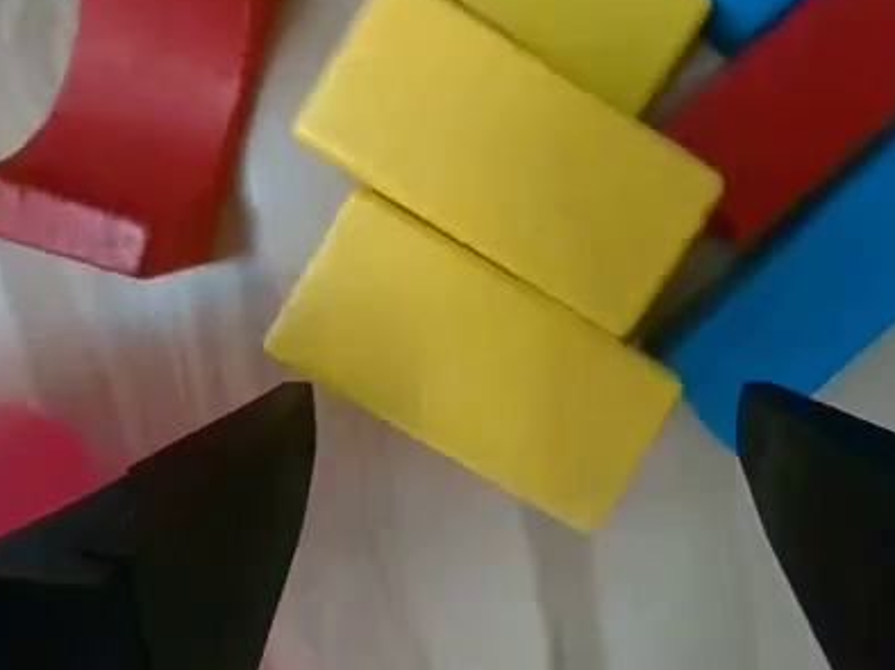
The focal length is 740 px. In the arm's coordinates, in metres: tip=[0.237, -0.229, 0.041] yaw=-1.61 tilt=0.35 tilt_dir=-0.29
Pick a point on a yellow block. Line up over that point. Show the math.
Yellow block: at (412, 328)
Where the gripper would land: (515, 415)
Offset right in the image: about -0.016 m
Offset up in the image: about 0.013 m
Image right, in the arm's axes = (cos(yaw), sin(yaw)) = (cos(-1.61), sin(-1.61)) = (-0.039, -0.999)
Image up, in the arm's axes = (-sin(yaw), cos(yaw)) = (0.999, -0.039)
Move = offset right * image right + offset up * image up = -0.016 * (-0.039, -0.999) + 0.013 * (0.999, -0.039) = (0.014, 0.015) m
Goal = tip + move = (0.237, -0.229) + (0.014, 0.015) = (0.251, -0.214) m
Distance to move = sqrt(0.014^2 + 0.015^2) = 0.021 m
Lined up to begin with (within 0.02 m)? 0.021 >= 0.02, so no
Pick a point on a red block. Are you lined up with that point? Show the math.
Red block: at (800, 101)
Where the gripper would land: (515, 415)
Offset right in the image: about 0.052 m
Offset up in the image: about 0.051 m
Image right, in the arm's axes = (cos(yaw), sin(yaw)) = (cos(-1.61), sin(-1.61)) = (-0.039, -0.999)
Image up, in the arm's axes = (-sin(yaw), cos(yaw)) = (0.999, -0.039)
Move = offset right * image right + offset up * image up = 0.052 * (-0.039, -0.999) + 0.051 * (0.999, -0.039) = (0.049, -0.054) m
Goal = tip + move = (0.237, -0.229) + (0.049, -0.054) = (0.286, -0.283) m
Distance to move = sqrt(0.049^2 + (-0.054)^2) = 0.073 m
Lined up (within 0.02 m)? 0.073 >= 0.02, so no
